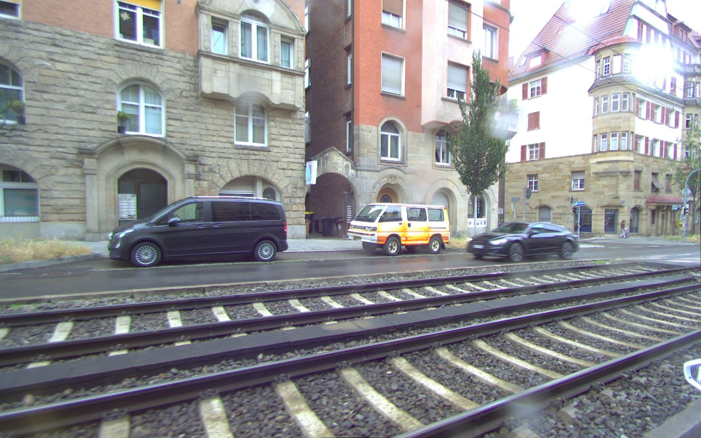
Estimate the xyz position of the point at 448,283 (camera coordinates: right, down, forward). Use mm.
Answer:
(2255, 1402, 8482)

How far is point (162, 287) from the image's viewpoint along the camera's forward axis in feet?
31.4

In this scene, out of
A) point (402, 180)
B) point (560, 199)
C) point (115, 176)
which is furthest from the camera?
point (560, 199)

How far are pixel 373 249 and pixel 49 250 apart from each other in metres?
10.3

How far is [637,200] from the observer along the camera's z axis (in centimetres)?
3454

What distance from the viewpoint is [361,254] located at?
1324 cm

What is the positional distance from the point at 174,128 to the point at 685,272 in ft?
57.3

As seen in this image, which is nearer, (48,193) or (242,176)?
(48,193)

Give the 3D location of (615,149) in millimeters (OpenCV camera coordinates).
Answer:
(23308, -6201, 31903)

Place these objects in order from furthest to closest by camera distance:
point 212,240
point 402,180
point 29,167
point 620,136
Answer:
1. point 620,136
2. point 402,180
3. point 29,167
4. point 212,240

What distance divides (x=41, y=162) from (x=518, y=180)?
40429mm

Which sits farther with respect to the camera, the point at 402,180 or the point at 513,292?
the point at 402,180

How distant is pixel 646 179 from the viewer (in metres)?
35.3

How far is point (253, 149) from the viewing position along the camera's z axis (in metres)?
15.4

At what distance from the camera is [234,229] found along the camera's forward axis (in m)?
10.5

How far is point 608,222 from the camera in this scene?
34.6m

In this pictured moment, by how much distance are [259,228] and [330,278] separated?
386 centimetres

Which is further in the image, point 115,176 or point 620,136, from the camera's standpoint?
point 620,136

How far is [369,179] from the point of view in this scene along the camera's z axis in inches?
734

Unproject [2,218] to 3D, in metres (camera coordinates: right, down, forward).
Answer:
(-11.54, -0.09, 11.83)

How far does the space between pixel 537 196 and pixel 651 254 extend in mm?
24493

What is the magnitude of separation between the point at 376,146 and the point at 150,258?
12323mm

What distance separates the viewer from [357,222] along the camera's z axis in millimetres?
13809
